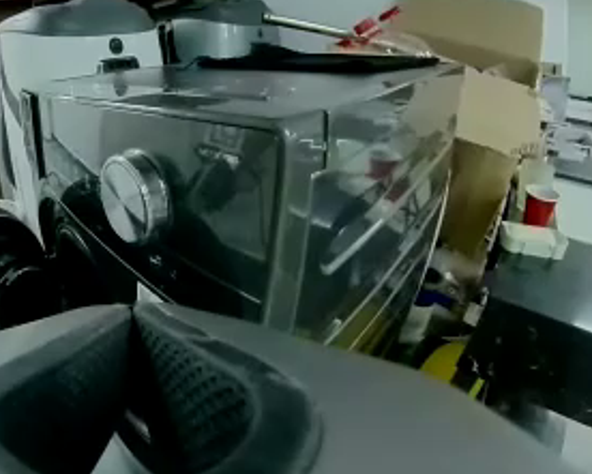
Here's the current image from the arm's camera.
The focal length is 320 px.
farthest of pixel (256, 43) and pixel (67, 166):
Pixel (256, 43).
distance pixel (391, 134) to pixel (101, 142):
22.5 centimeters.
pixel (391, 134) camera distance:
24.8 centimeters.
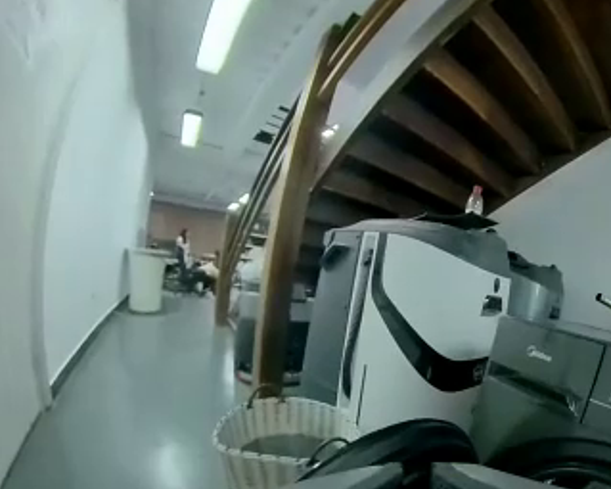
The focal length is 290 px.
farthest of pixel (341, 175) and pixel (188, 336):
Pixel (188, 336).
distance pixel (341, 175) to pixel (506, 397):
152.0 centimeters.
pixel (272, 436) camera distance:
88.4 centimeters.
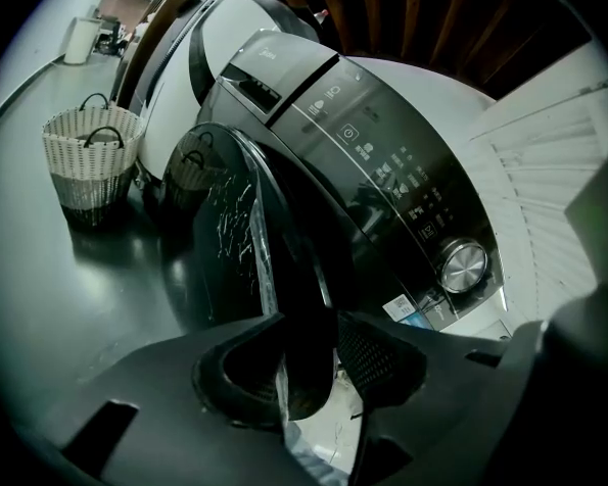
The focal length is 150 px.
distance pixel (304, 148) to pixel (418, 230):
15.8 centimeters.
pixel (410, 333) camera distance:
5.2 centimeters.
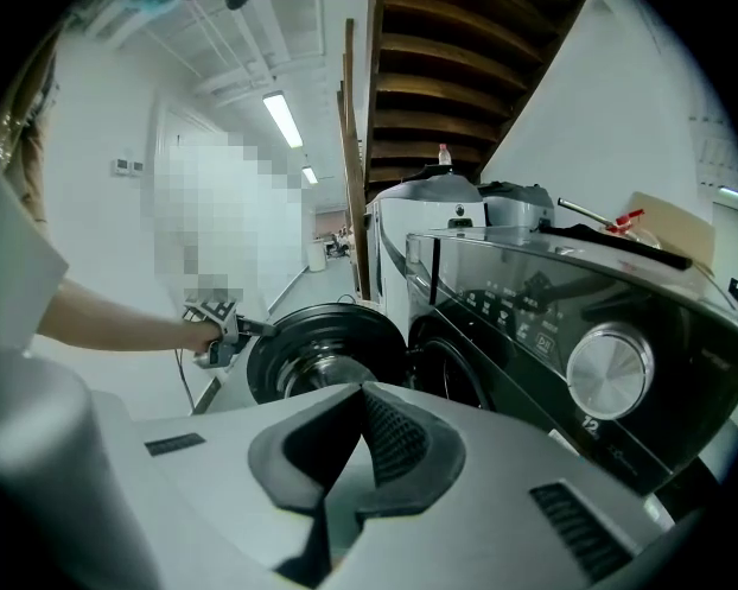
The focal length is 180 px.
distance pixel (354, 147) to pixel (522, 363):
198.0 centimeters.
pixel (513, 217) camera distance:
89.2 centimeters.
